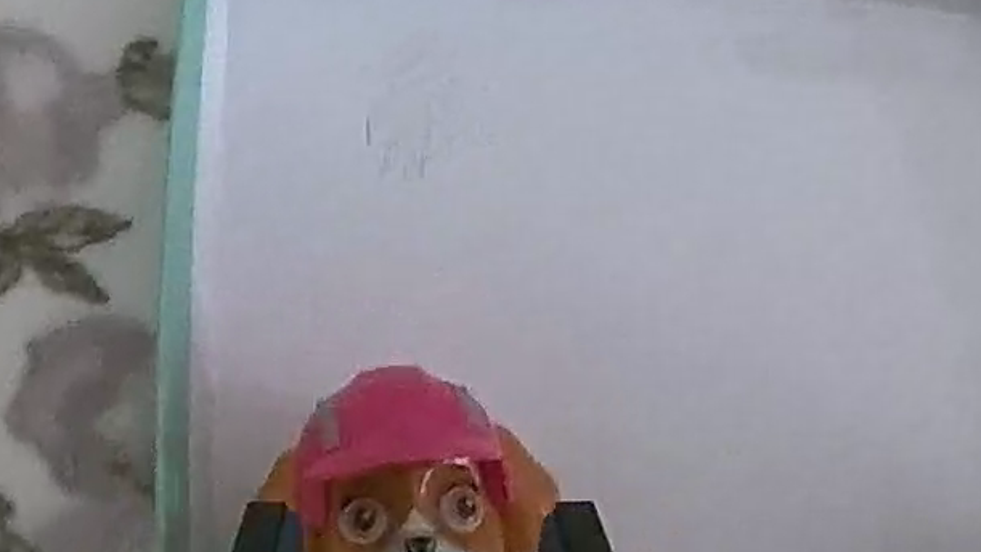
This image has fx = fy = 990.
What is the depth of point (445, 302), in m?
0.188
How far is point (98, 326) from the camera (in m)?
0.186
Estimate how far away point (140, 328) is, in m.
0.187
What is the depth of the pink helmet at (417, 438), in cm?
14.6
